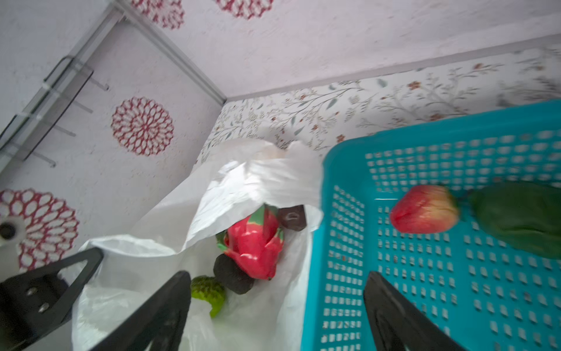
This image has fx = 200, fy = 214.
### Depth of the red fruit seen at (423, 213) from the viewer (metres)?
I'd say 0.221 metres.

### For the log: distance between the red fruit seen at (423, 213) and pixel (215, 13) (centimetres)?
My estimate is 56.6 centimetres.

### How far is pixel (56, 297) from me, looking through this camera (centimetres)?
Close to 22.1 centimetres.

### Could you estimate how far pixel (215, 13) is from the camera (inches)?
18.5 inches from the camera.

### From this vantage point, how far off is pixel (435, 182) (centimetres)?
24.0 centimetres from the camera.

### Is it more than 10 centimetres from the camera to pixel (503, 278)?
yep

